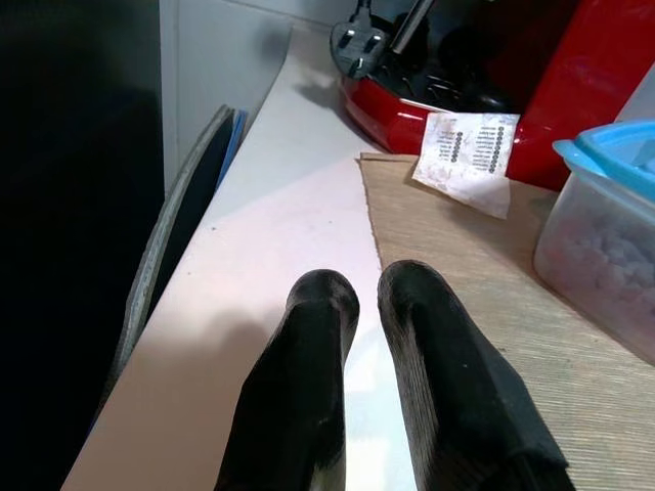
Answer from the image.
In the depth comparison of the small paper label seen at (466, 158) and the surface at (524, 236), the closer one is the surface at (524, 236).
